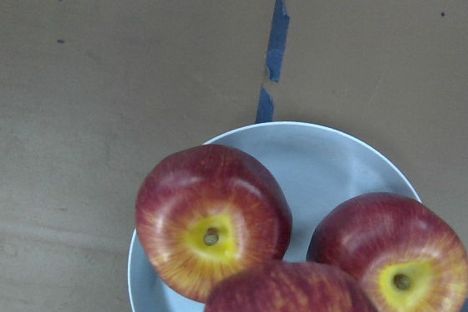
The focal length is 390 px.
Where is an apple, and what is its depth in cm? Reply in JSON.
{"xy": [215, 218], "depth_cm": 17.2}
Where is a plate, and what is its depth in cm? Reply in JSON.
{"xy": [323, 167], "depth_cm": 23.7}
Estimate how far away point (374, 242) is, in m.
0.178
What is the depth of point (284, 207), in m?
0.184
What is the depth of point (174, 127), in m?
0.238
